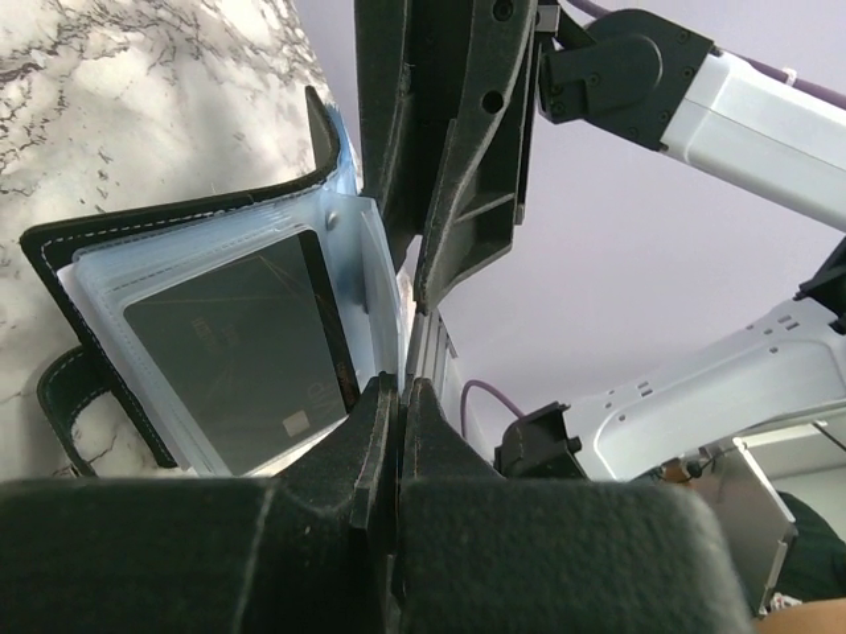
**Question:** How far does the black card holder located at (83,373) sit to either side of the jaws?
a: right 10.8 centimetres b: left 10.8 centimetres
**Answer:** b

**Question:** How far away is the dark card located at (245,337) from the hand's fingertips?
a: 31.7 centimetres b: 17.3 centimetres c: 5.2 centimetres d: 9.5 centimetres
**Answer:** c

**Question:** Forward distance along the gripper's pointing direction, fingertips to the black card holder located at (83,373)?
a: 3.2 centimetres b: 1.6 centimetres c: 6.2 centimetres d: 12.0 centimetres
**Answer:** b

